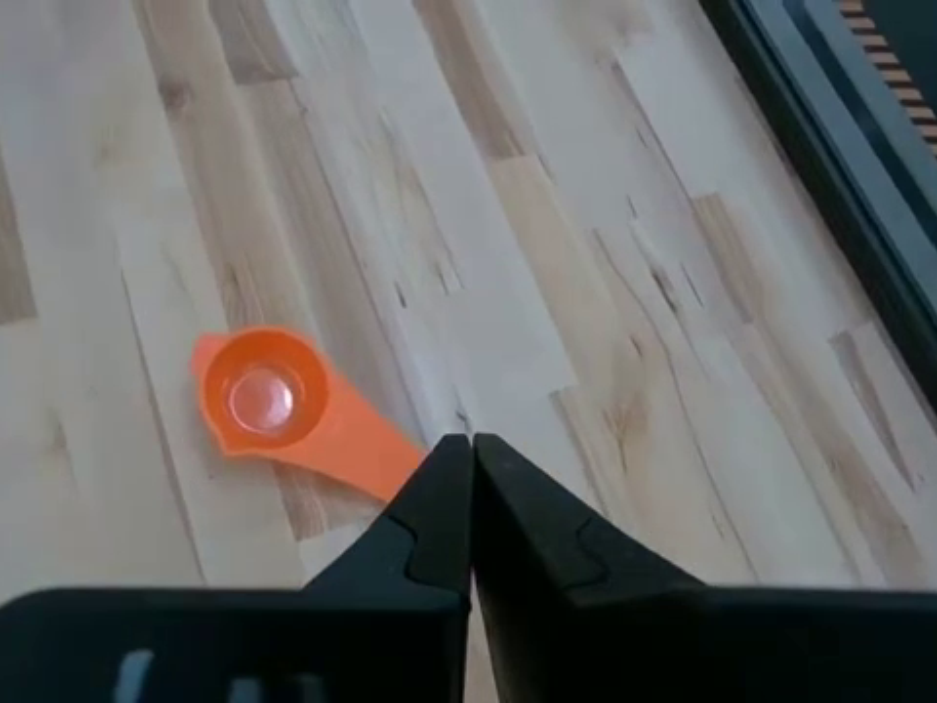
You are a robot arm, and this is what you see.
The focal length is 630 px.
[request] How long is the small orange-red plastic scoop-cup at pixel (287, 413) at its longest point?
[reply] Roughly 10.2 centimetres.
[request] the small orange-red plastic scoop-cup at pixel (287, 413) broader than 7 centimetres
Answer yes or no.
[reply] No.
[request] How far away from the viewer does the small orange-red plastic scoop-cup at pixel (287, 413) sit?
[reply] Roughly 31.3 centimetres.
